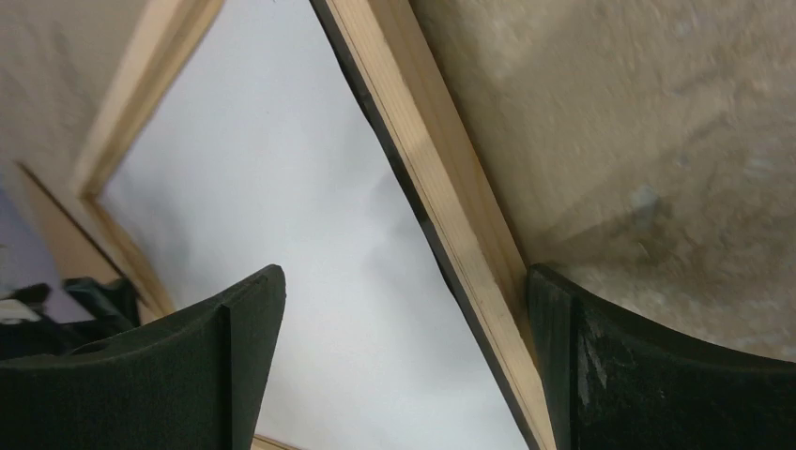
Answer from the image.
> if the hand moves 6.9 centimetres straight ahead, does it still fall short of the wooden moulding near (x=376, y=25)
Nope.
